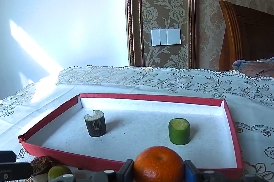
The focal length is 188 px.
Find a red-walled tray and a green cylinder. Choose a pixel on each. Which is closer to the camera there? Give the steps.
Red-walled tray: pixel (106, 164), depth ≈ 20.8 cm
Green cylinder: pixel (179, 132), depth ≈ 26.4 cm
Depths: 20.8 < 26.4
Closer to the camera: red-walled tray
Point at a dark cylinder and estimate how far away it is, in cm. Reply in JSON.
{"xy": [95, 126], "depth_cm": 29.3}
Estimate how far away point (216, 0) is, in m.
1.016
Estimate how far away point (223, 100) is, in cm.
33.5
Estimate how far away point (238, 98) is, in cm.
42.0
